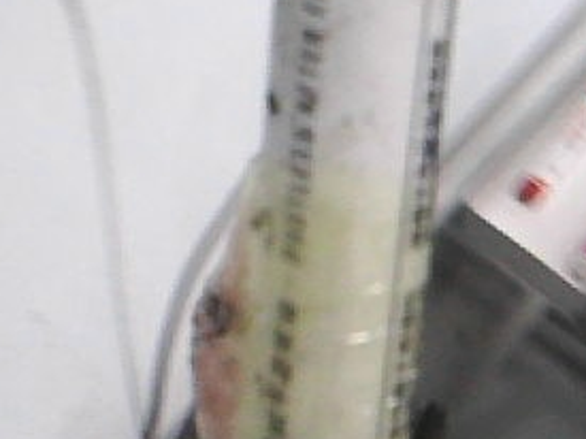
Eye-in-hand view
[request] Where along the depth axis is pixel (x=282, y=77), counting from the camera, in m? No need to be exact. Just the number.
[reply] 0.08
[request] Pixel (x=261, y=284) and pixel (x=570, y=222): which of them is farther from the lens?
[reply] pixel (x=570, y=222)
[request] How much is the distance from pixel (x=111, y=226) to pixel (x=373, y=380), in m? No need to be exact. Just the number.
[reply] 0.25
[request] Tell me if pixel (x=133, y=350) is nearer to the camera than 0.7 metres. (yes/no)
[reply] Yes.
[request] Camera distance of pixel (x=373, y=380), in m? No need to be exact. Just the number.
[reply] 0.08
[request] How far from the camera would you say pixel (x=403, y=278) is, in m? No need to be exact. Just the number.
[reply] 0.08
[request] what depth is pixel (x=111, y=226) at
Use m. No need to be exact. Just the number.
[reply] 0.33
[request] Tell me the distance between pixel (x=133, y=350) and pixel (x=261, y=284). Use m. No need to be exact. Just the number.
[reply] 0.25
